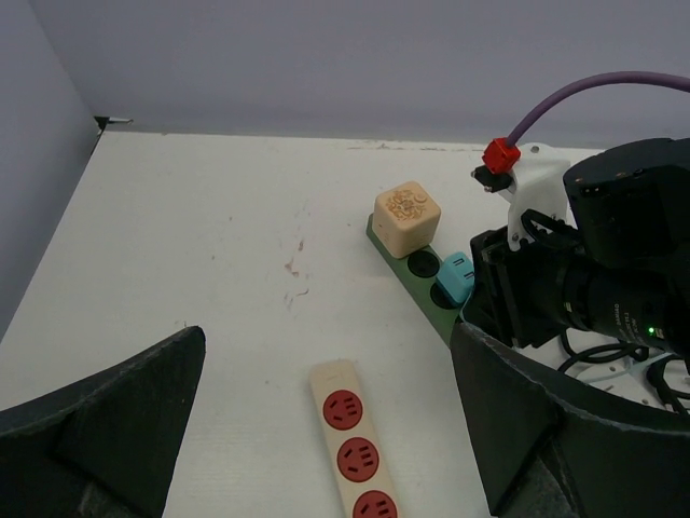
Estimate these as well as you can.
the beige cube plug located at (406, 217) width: 3.0 inches
